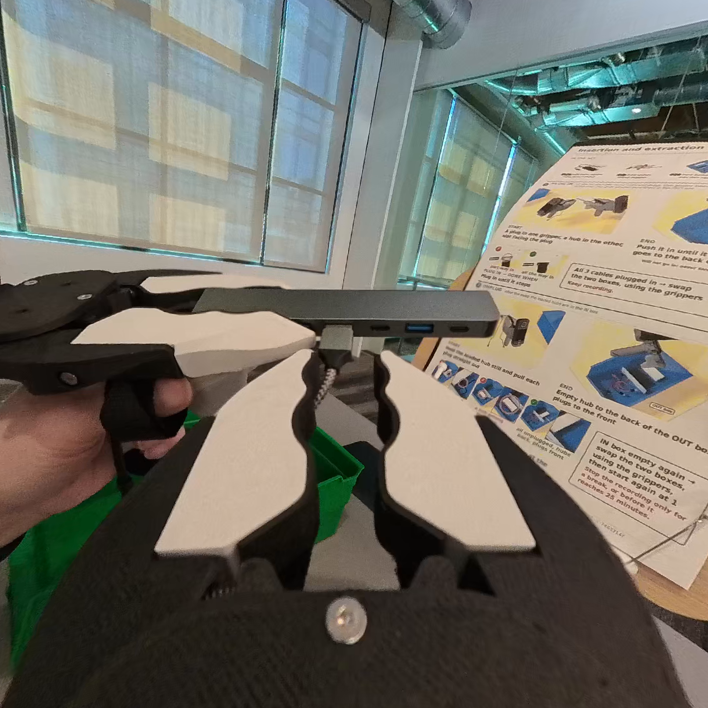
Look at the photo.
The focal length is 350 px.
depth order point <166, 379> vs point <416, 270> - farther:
Point <416, 270>
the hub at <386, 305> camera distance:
159 mm
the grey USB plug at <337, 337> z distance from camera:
151 mm
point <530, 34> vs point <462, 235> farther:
Point <462, 235>
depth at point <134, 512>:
68 mm
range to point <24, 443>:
153 mm
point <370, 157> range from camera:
3397 mm
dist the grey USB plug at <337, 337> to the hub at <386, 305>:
27 mm
